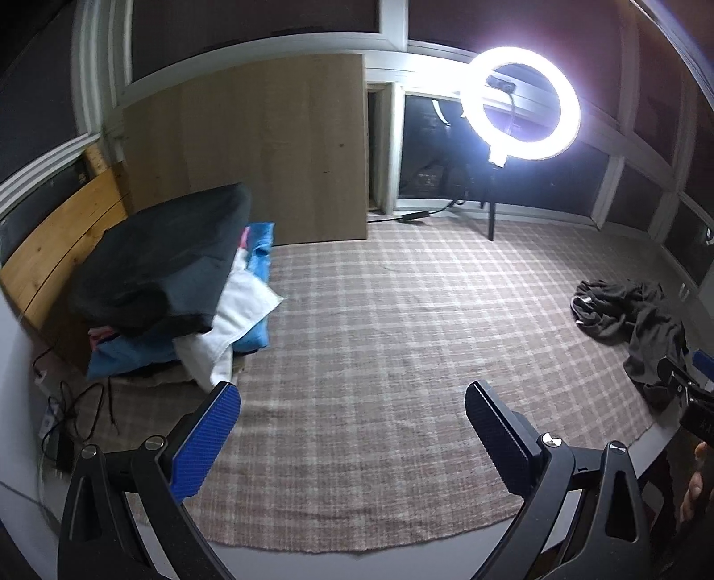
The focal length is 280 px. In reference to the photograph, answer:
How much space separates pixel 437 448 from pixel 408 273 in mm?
319

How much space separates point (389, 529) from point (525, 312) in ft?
1.392

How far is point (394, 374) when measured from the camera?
344 millimetres

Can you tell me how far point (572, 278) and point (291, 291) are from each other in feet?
2.211

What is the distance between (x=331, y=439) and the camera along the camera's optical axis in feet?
0.903

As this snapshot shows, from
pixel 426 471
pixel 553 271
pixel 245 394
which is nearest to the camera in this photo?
pixel 426 471

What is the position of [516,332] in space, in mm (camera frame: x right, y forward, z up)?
(272, 404, -59)

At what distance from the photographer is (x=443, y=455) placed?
262 millimetres

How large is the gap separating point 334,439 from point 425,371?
5.85 inches

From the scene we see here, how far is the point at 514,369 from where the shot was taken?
13.81 inches

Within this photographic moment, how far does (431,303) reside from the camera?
447 mm

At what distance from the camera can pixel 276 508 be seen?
20.9 cm

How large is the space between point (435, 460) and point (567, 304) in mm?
461

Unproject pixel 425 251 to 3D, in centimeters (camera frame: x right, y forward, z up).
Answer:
(15.1, 56.4, 9.9)

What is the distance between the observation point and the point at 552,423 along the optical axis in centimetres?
28.0

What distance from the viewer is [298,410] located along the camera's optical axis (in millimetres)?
298

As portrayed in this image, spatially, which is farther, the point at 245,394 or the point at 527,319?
the point at 527,319

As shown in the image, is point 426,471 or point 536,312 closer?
point 426,471

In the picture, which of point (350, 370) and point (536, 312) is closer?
point (350, 370)

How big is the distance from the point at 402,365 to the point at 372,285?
164mm

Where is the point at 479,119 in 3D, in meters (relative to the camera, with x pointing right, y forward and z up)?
(0.230, 0.390, 0.331)

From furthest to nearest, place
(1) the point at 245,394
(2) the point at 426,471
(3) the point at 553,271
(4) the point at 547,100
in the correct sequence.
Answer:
(3) the point at 553,271
(4) the point at 547,100
(1) the point at 245,394
(2) the point at 426,471

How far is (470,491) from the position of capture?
0.226m
